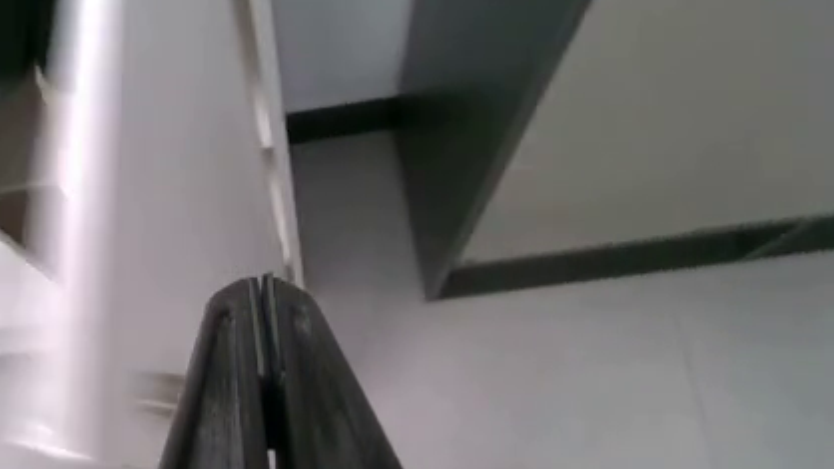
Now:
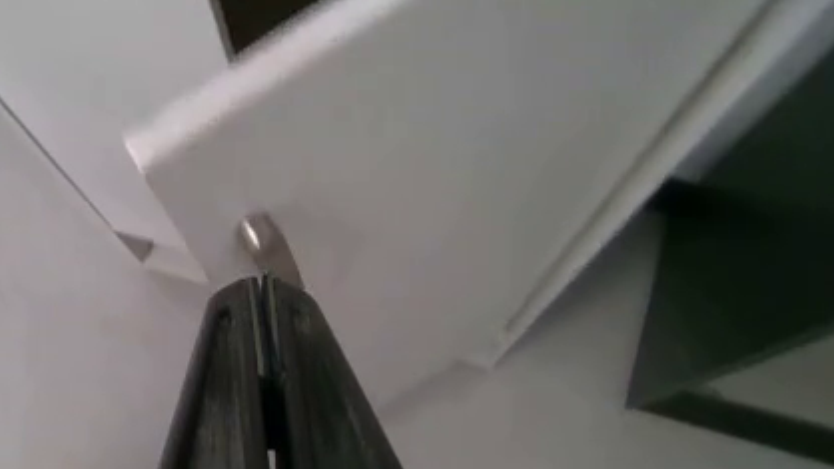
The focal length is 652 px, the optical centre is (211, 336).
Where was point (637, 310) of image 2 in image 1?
[402, 220]
